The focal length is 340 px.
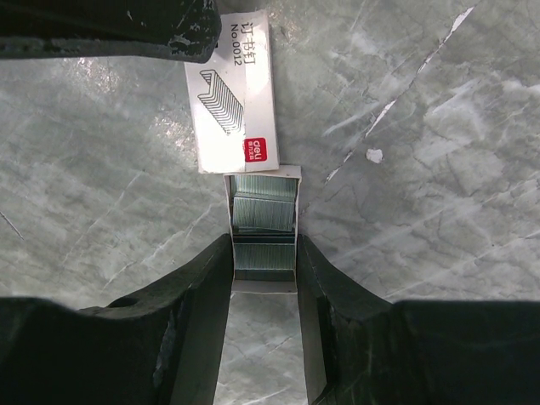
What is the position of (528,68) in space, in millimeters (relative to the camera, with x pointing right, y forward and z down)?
(97, 122, -50)

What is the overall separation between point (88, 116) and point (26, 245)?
0.241 ft

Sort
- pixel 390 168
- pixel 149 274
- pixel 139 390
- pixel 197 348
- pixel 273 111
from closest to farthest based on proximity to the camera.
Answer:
pixel 139 390, pixel 197 348, pixel 273 111, pixel 390 168, pixel 149 274

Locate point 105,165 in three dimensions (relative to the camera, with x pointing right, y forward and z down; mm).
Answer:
(-71, 146, -16)

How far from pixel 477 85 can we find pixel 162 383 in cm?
14.2

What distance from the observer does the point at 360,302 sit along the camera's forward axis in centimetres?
7.6

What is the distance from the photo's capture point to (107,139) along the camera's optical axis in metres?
0.142

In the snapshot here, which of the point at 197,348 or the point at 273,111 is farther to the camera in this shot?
the point at 273,111

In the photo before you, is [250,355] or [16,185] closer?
[16,185]

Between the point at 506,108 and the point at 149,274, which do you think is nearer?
the point at 506,108

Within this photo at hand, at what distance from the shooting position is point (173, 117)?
0.450 ft

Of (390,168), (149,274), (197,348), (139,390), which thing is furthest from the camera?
(149,274)

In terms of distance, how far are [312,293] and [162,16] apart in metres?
0.076

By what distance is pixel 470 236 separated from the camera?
14.5 cm

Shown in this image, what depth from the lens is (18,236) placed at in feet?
0.526

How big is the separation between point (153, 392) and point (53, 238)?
0.126 metres

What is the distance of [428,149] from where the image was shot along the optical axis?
13.4 cm

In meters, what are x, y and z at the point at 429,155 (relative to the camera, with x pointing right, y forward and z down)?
(0.065, 0.135, -0.019)

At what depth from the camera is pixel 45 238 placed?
16.0 cm

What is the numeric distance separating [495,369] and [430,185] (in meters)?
0.121

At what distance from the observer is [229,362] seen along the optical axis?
17.5cm

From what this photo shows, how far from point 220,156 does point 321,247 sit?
0.203 ft

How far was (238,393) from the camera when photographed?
18.2 cm
